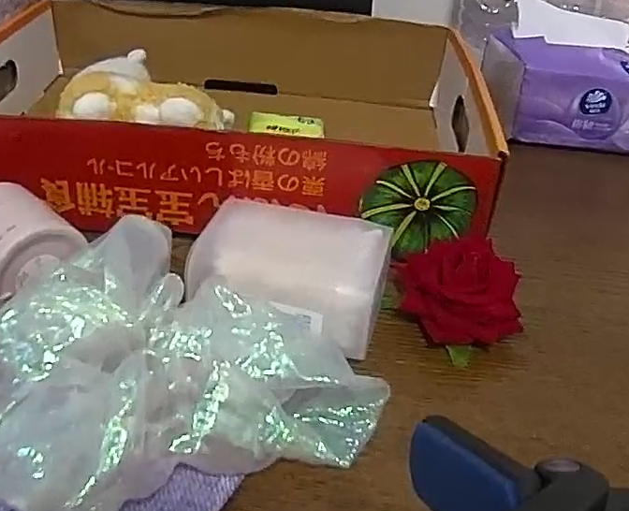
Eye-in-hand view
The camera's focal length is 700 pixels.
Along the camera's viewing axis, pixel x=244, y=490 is 10 in out.
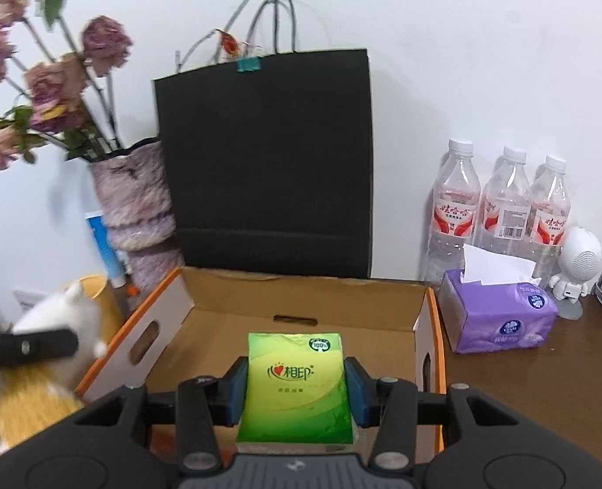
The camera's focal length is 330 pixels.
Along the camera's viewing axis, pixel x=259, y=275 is 16 in out.
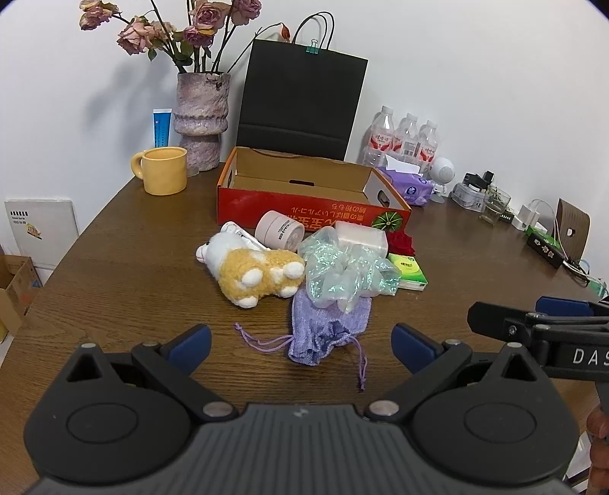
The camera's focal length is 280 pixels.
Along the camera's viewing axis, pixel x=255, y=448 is 2 in out.
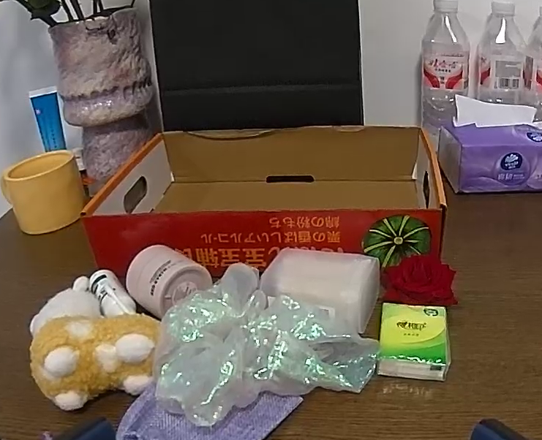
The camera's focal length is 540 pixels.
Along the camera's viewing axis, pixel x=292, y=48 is 24 in out.
